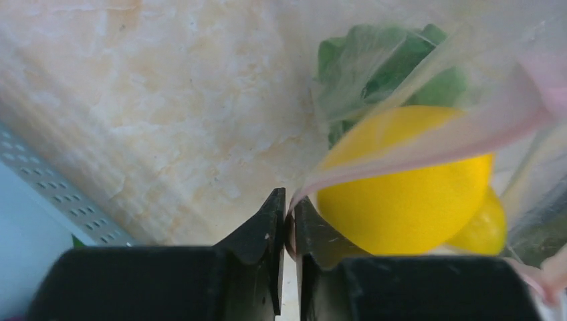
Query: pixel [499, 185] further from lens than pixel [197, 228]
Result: Yep.
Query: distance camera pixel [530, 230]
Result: 14.6 inches.
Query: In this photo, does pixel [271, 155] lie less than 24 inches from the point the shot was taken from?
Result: Yep.
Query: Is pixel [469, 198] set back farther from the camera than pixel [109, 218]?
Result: Nope.
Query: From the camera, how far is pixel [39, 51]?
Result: 10.3 inches.
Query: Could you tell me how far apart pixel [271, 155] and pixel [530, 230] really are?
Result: 13.9 inches.
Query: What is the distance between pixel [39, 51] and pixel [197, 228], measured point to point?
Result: 8.6 inches.
